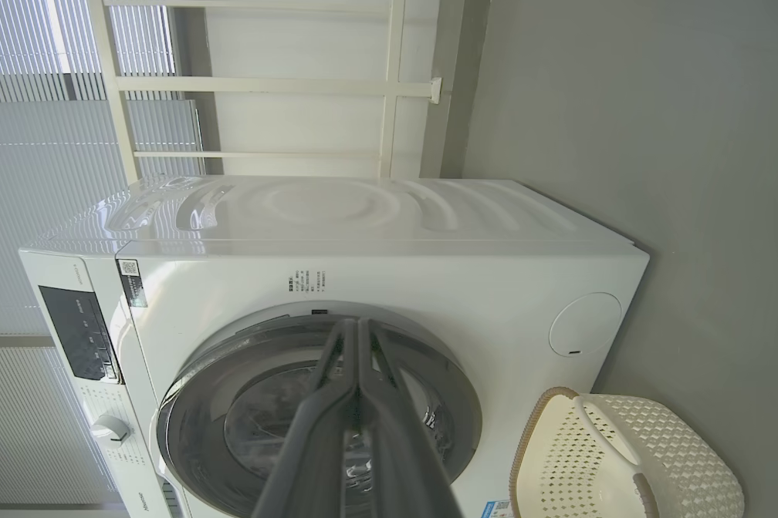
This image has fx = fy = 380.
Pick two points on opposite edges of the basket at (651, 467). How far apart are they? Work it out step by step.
Actual size ≈ 26.9 cm
Edge pixels: (512, 467), (727, 467)
Size in pixels = 727 − 512 = 215 px
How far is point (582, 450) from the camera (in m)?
0.530
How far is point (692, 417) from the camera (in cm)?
42.4
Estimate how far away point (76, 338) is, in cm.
46.0
